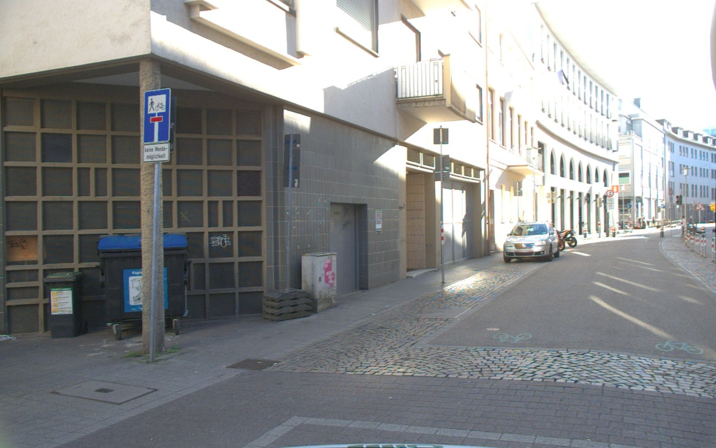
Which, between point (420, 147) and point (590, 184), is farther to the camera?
point (590, 184)

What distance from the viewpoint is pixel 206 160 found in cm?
1025

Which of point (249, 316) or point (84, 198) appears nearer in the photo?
point (84, 198)

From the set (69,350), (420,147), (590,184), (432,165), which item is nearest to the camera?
(69,350)

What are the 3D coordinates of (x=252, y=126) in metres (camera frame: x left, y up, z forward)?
(1.96, 1.57, 10.57)

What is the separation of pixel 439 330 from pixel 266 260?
3.45 metres

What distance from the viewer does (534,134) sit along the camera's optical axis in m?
40.2

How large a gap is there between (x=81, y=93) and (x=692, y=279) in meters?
13.9

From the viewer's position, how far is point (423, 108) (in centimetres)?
1561

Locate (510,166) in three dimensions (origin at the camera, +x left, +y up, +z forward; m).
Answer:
(-7.44, 2.61, 30.54)

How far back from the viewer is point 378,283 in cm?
1468

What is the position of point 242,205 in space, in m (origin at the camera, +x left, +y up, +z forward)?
(2.10, 0.24, 10.46)

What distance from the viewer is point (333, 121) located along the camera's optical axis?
12.4 m

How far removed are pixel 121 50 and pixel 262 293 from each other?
4.57 m

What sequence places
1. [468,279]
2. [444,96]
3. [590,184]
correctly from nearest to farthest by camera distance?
[444,96], [468,279], [590,184]

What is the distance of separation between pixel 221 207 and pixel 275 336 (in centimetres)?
262

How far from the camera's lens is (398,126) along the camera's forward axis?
15766 mm

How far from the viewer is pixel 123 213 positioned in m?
9.79

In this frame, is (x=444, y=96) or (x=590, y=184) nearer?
(x=444, y=96)

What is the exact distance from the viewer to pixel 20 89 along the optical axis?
913 cm

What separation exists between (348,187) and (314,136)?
175cm

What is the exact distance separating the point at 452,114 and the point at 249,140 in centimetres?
772

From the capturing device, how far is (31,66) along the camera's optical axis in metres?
8.33
